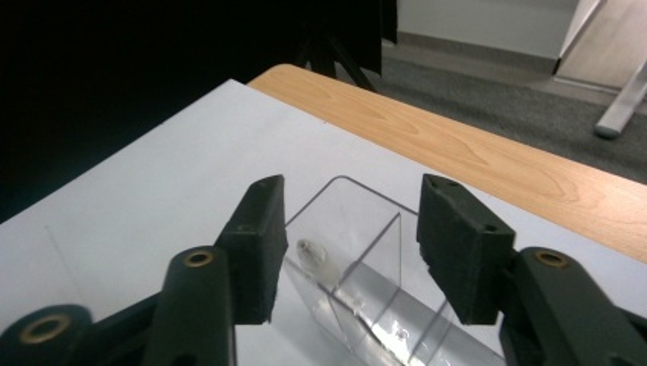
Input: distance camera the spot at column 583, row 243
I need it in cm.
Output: 24.7
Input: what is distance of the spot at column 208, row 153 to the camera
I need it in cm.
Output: 39.6
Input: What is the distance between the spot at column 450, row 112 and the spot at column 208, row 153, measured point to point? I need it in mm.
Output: 1189
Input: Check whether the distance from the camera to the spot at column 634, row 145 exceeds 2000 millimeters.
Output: no
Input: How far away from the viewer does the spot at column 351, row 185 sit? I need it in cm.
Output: 19.4
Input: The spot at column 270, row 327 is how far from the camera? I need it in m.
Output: 0.246
